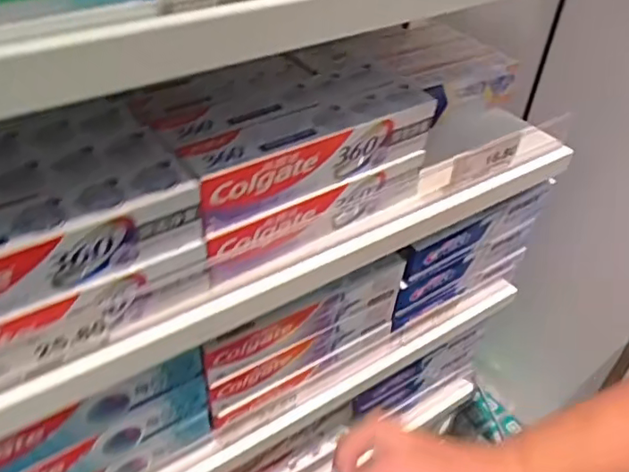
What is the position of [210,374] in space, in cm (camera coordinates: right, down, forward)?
(-9.4, 12.5, 53.0)

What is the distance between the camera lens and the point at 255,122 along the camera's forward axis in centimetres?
45.8

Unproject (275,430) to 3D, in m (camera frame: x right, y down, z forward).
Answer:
(-0.043, 0.215, 0.650)

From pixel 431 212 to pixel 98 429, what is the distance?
1.188 ft

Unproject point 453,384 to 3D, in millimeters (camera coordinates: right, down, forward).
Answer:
(222, 238, 937)

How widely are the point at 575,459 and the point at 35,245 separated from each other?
1.262ft

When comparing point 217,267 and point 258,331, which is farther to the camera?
point 258,331

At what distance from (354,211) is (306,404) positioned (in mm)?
260

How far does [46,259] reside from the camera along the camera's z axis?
356mm

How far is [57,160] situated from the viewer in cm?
40.7

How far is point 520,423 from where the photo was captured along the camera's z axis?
1.13 meters

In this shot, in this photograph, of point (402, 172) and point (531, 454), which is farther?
point (402, 172)

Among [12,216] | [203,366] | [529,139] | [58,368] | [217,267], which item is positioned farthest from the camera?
[529,139]

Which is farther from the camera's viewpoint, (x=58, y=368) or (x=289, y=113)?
(x=289, y=113)

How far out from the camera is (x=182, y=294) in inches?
17.53

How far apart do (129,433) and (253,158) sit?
27.8 centimetres

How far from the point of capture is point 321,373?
0.65 m

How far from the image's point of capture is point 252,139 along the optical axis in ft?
1.44

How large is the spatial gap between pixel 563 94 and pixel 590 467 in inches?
24.37

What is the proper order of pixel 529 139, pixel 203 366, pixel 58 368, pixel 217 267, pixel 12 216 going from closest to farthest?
pixel 12 216 → pixel 58 368 → pixel 217 267 → pixel 203 366 → pixel 529 139

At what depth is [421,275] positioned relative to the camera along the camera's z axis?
646 millimetres

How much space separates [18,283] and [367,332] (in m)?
0.39

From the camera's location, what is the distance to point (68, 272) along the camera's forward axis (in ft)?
1.23
